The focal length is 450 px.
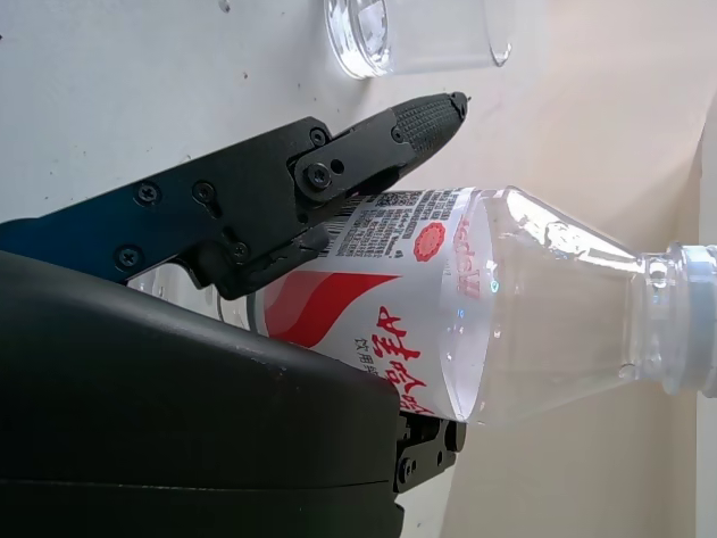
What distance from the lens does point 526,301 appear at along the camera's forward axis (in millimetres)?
90

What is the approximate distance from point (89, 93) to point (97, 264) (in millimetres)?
101

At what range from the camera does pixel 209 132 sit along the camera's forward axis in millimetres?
185

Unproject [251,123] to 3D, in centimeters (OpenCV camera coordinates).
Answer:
(-4.9, -6.6, 20.4)

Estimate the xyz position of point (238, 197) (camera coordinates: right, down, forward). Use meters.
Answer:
(-0.022, -0.013, 0.081)

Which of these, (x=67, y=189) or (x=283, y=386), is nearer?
(x=283, y=386)

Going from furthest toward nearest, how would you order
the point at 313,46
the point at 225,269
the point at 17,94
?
the point at 313,46 > the point at 17,94 > the point at 225,269

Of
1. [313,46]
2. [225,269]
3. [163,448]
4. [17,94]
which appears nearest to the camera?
[163,448]

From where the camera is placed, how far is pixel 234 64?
0.192 metres

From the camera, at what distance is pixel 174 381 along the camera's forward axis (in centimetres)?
5.6

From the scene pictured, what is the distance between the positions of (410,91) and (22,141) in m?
0.272

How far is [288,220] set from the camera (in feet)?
0.284

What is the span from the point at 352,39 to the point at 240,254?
0.716 feet

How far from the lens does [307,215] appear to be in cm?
9.0

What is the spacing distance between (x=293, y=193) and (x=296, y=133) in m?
0.012

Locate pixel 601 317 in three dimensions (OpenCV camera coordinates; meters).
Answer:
(0.049, 0.010, 0.088)

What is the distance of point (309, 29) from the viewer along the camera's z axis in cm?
23.6

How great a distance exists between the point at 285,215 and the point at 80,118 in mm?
98

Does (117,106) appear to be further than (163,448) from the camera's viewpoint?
Yes

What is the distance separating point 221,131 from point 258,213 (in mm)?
123

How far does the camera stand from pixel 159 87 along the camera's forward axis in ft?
0.535

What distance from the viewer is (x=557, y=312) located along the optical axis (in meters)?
0.089

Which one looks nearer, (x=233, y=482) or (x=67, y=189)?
(x=233, y=482)
